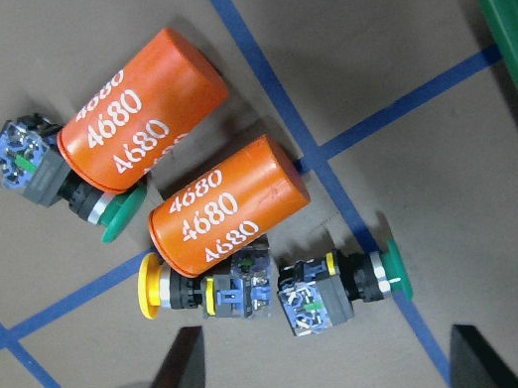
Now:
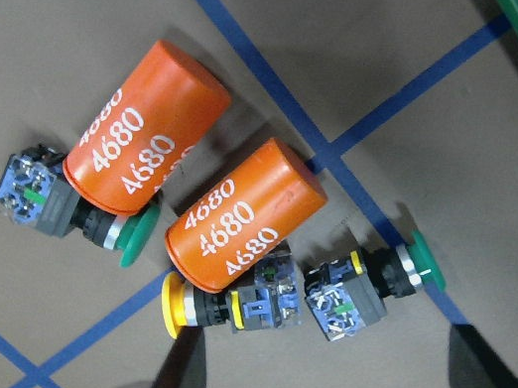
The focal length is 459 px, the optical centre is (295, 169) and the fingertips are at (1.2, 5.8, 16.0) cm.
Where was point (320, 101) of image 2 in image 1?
[314, 105]
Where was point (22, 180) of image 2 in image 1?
[15, 146]
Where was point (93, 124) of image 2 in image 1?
[92, 101]
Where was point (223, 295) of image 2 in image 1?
[199, 280]
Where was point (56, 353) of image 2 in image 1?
[27, 318]
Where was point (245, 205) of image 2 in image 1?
[230, 197]
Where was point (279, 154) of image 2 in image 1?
[268, 151]
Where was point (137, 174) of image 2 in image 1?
[129, 154]
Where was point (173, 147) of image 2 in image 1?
[167, 132]
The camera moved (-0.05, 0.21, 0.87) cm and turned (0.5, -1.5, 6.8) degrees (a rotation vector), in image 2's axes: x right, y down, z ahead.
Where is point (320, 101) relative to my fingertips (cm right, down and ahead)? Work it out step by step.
Same point in image 1: (314, 105)
Lens distortion: small
With the camera's turn undone = (314, 105) rotated by (-0.5, 1.5, -6.8) degrees = (319, 106)
Shift in y = 106 - 101 = 5 px, too small to triangulate
Depth by eye ~ 25.9 cm
Right of the camera = (x - centre x) * depth / focal length = (320 - 295) * 25.9 / 459 = 1.4 cm
Down from the camera = (y - centre y) * depth / focal length = (101 - 169) * 25.9 / 459 = -3.8 cm
Offset = (right, down, depth) - fingertips = (1.4, -3.8, 25.9) - (1.2, 5.8, 16.0) = (0.2, -9.6, 9.9) cm
If I closed now, would that point be between the fingertips? no
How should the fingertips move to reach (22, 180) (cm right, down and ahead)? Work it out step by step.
Same point in image 1: (15, 146)
Lens distortion: small
With the camera's turn undone = (15, 146) rotated by (-0.5, 1.5, -6.8) degrees = (31, 182)
Shift in x = 31 - 22 = 9 px, too small to triangulate
Depth by eye ~ 23.6 cm
Right of the camera = (x - centre x) * depth / focal length = (22 - 295) * 23.6 / 459 = -14.0 cm
Down from the camera = (y - centre y) * depth / focal length = (180 - 169) * 23.6 / 459 = 0.6 cm
Offset = (right, down, depth) - fingertips = (-14.0, 0.6, 23.6) - (1.2, 5.8, 16.0) = (-15.2, -5.2, 7.6) cm
If I closed now, would that point be between the fingertips? no
